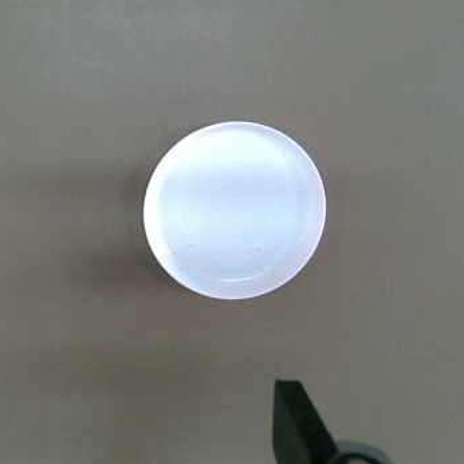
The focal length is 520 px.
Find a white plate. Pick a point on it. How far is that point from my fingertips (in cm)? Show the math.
Where the fingertips would meet: at (125, 392), depth ≈ 16.4 cm
White plate: at (235, 200), depth ≈ 53.6 cm
Ahead = object depth - fingertip depth = 53.6 - 16.4 = 37.2 cm
Right of the fingertips ≈ 8.8 cm
Down from the fingertips ≈ -6.3 cm
Distance = √(ahead² + right² + down²) = √(37.2² + 8.8² + (-6.3)²) = 38.7 cm
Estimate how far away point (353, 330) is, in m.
0.571
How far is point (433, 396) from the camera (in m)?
0.587
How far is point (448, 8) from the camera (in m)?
0.504
